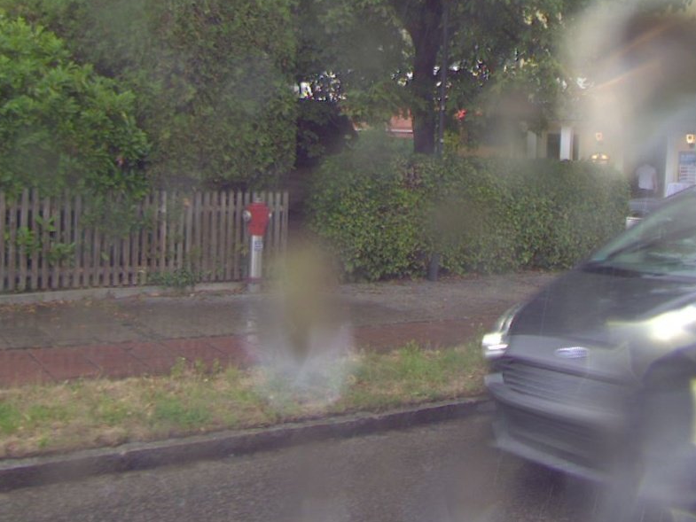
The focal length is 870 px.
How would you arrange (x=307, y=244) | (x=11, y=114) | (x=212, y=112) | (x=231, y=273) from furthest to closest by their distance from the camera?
(x=307, y=244)
(x=231, y=273)
(x=212, y=112)
(x=11, y=114)

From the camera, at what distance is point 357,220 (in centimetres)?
1078

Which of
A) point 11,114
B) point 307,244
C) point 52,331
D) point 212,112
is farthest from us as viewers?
point 307,244

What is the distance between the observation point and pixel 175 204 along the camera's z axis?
31.1 feet

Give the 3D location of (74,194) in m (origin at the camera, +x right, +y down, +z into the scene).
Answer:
(-2.78, -0.65, 8.72)

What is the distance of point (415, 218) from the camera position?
11.4 metres

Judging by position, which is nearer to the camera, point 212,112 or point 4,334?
point 4,334

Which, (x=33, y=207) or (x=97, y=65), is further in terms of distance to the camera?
(x=97, y=65)

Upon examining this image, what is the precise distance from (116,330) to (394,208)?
12.8ft

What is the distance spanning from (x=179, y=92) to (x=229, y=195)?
1.41 metres

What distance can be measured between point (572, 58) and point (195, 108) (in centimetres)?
670

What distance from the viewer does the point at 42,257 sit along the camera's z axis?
28.3ft

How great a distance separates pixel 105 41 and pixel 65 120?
134 centimetres

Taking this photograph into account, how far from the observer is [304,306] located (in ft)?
29.5

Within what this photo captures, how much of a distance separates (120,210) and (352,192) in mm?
2961

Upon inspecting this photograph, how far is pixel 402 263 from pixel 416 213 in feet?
2.81

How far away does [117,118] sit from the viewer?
8785mm

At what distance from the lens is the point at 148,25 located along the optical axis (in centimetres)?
868

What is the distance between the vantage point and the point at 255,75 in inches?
378

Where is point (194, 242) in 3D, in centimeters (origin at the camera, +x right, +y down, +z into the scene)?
(-177, -21, 1000)

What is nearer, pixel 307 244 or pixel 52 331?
pixel 52 331

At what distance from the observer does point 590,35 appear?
11.0 metres

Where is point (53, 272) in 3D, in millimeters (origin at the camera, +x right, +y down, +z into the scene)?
(-2991, 113, 8782)
